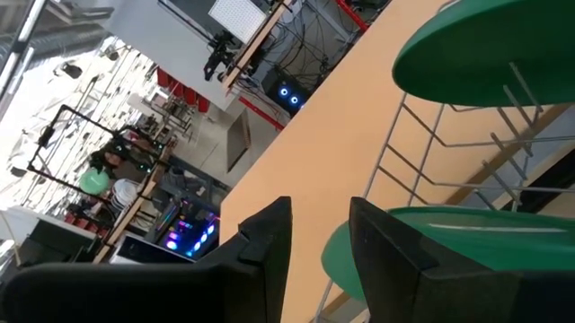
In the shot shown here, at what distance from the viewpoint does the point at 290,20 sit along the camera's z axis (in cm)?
275.2

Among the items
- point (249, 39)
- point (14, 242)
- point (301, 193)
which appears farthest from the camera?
point (14, 242)

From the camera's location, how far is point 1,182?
3.580 m

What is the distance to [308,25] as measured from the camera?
2955mm

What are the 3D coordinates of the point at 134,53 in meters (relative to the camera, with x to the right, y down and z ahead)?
(-2.517, -1.796, 4.658)

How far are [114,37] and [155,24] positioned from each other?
0.695 meters

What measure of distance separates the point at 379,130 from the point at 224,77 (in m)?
2.492

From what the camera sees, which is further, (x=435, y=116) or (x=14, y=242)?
(x=14, y=242)

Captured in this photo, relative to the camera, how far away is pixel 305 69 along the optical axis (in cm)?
307.8

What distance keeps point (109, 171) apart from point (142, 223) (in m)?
0.746

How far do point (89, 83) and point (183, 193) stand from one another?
9.583 feet

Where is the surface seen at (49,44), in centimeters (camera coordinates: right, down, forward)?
(-315.9, -157.9, 378.0)

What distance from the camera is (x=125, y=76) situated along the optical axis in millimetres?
4631

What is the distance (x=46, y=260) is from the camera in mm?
3388

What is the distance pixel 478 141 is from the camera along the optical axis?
0.458 meters

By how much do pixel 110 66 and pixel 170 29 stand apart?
113.0cm

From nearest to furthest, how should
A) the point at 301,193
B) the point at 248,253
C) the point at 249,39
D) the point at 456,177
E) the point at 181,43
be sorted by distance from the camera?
the point at 248,253 < the point at 456,177 < the point at 301,193 < the point at 249,39 < the point at 181,43

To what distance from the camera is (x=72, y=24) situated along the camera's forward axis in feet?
13.093

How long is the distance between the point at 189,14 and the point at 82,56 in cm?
243.6

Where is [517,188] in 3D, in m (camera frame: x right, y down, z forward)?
(0.279, 0.030, 0.352)

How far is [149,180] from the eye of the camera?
9.574 feet

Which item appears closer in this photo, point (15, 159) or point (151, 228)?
point (151, 228)

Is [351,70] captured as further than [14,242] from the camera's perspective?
No
